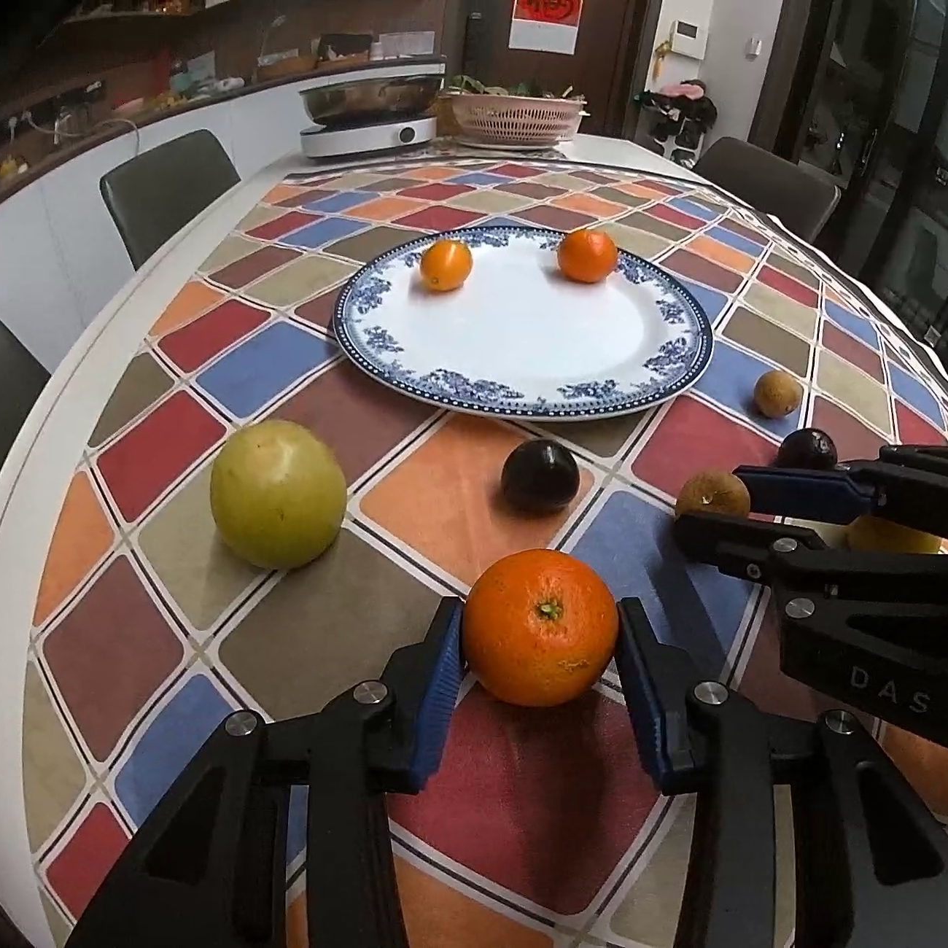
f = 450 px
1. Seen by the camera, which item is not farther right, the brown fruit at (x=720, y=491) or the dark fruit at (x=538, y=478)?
the dark fruit
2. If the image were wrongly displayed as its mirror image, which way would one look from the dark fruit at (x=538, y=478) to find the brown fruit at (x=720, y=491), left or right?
left
